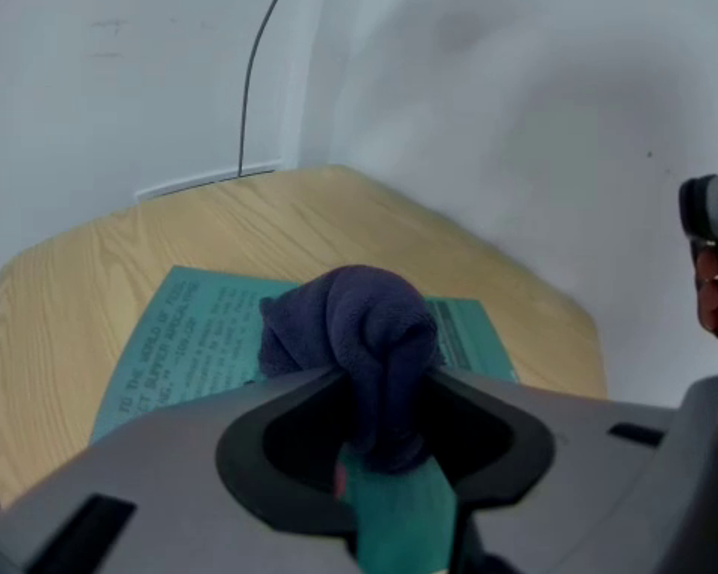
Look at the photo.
farther from lens, the book at (187,337) or the white wall at (532,66)	white wall
further back: pixel (226,415) or pixel (469,80)	pixel (469,80)
pixel (526,250) camera distance (inches)	13
